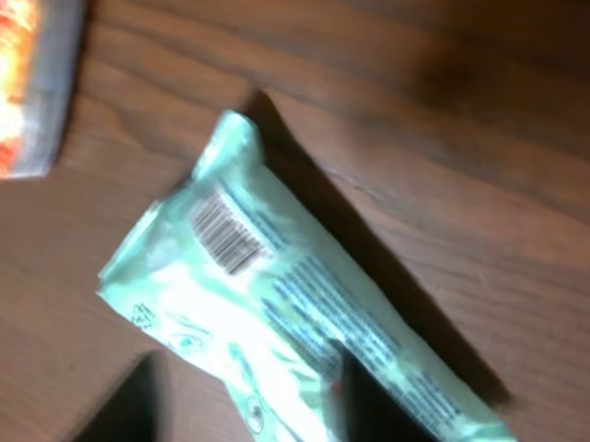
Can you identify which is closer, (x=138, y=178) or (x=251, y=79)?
(x=251, y=79)

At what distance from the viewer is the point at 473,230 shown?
14.2 cm

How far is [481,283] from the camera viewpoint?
146 mm

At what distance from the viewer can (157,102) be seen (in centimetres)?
15.5

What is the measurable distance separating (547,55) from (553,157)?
26 millimetres

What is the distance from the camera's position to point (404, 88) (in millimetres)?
134

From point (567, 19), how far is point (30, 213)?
19.7 centimetres

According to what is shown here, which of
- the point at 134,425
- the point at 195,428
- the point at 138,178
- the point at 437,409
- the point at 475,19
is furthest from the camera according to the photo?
the point at 195,428

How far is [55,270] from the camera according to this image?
0.196m

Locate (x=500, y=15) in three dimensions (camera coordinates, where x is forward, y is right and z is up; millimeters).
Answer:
(122, 51, 52)

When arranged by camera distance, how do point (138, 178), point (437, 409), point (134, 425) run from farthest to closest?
point (138, 178), point (437, 409), point (134, 425)

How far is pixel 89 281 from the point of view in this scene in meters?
0.192

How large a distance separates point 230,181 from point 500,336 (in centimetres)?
9.4

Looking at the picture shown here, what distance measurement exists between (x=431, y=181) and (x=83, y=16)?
12.7 cm

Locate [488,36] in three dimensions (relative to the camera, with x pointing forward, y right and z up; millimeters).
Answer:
(125, 49, 47)

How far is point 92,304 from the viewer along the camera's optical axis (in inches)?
7.71

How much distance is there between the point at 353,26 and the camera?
0.432 feet

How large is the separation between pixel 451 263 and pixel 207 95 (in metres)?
0.092

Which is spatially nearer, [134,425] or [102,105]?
[134,425]

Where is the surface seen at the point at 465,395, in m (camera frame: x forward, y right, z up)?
(0.147, 0.050, -0.052)

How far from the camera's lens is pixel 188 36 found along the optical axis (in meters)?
0.145

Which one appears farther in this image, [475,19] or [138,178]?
[138,178]

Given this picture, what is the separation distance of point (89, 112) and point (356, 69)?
0.321ft
